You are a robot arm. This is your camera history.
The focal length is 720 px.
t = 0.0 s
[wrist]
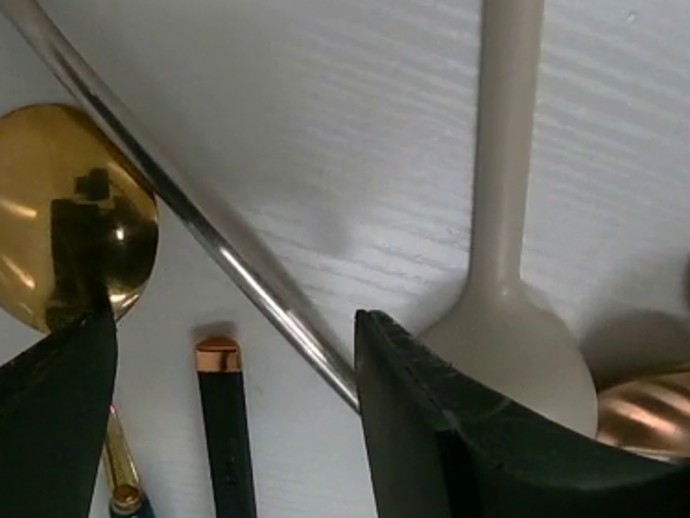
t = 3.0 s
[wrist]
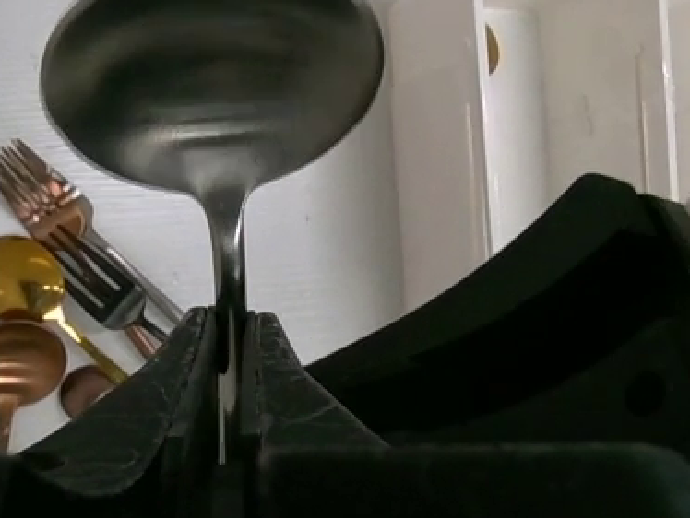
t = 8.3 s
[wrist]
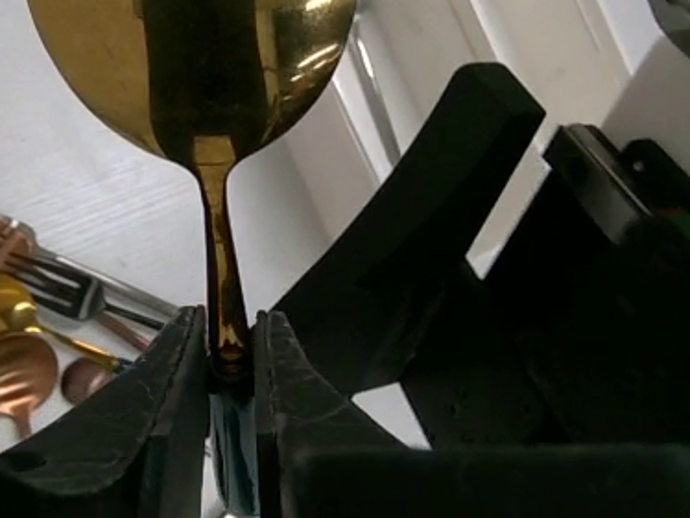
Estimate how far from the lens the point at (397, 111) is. roughly 57.8 centimetres
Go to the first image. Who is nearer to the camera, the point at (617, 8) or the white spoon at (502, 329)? the point at (617, 8)
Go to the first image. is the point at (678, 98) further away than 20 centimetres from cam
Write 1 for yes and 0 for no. 0
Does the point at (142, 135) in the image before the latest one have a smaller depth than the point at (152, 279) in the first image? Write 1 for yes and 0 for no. 1
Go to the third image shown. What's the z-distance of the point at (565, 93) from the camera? roughly 65.2 centimetres
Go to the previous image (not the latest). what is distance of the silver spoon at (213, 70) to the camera roughly 11.4 centimetres
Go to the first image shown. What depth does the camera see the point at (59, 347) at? roughly 11.3 centimetres
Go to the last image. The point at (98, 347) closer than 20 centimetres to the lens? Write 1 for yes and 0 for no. 0
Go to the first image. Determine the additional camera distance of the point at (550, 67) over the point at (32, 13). roughly 2.4 centimetres
